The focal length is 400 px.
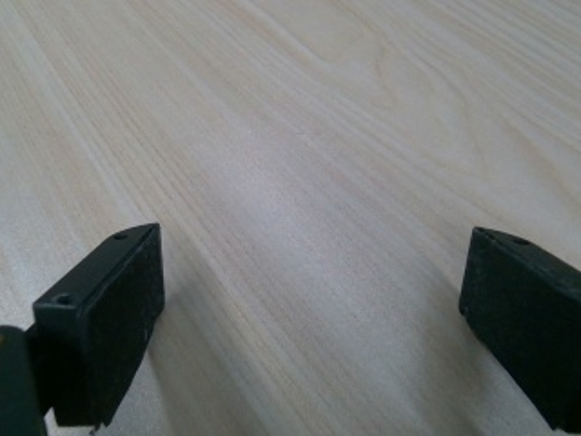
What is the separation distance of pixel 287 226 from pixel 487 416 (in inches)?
2.66

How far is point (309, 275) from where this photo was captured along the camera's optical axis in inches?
4.27

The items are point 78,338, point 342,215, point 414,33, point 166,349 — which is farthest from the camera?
point 414,33

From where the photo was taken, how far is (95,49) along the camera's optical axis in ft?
0.493

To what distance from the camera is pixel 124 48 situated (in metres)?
0.151

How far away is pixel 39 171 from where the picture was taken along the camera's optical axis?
122mm

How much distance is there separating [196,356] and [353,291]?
0.044 meters

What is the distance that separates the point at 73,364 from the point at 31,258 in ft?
0.209

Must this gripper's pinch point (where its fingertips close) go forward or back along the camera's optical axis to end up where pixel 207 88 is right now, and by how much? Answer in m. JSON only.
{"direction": "forward", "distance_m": 0.028}

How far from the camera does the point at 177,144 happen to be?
5.04 inches

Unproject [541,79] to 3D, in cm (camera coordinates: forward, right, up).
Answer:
(15.0, 9.3, 5.2)

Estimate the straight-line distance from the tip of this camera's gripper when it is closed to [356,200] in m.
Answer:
0.021

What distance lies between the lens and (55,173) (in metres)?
0.122

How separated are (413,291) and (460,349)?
18 millimetres

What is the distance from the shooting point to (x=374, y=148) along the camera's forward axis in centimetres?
13.0

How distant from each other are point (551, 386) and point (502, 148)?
0.290 feet

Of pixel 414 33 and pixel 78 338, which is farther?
pixel 414 33

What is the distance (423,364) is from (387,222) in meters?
0.040

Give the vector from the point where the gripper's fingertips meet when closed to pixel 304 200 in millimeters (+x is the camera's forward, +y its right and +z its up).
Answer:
(7, 0, 12)

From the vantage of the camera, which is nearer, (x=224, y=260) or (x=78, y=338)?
(x=78, y=338)

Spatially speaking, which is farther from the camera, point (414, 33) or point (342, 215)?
point (414, 33)

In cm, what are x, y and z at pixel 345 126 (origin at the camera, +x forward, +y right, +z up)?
(13.4, 1.9, 3.1)

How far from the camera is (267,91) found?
0.463 ft

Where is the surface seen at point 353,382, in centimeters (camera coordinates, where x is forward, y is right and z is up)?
(9.6, 1.5, -4.0)

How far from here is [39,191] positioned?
118 millimetres

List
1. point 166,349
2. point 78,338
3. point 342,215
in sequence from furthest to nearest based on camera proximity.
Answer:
point 342,215, point 166,349, point 78,338

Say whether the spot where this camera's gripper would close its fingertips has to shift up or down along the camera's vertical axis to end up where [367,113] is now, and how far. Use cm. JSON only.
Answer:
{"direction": "up", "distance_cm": 4.3}
